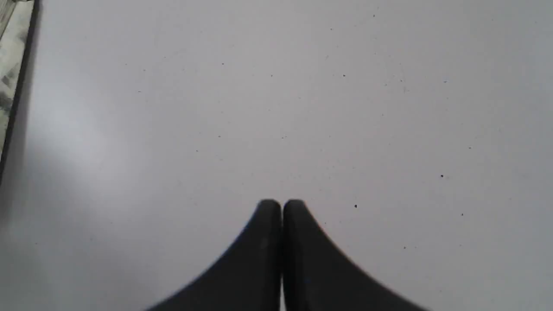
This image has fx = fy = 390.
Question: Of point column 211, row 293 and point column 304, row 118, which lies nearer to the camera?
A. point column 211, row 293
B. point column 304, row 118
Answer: A.

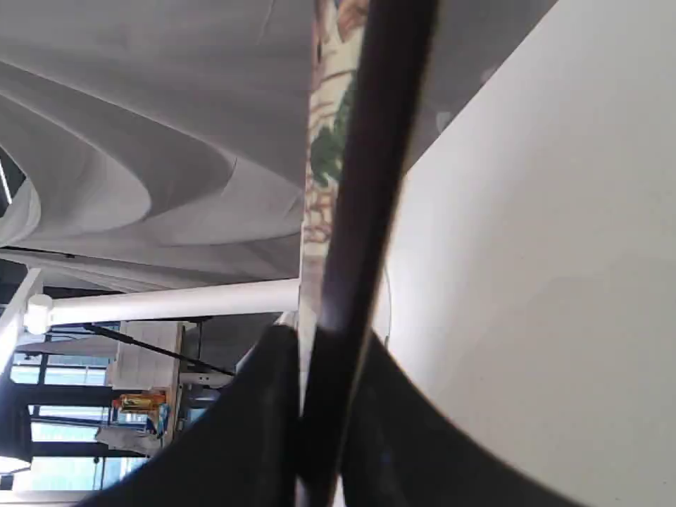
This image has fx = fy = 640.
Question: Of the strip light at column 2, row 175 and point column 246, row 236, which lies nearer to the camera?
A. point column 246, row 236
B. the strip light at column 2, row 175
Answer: A.

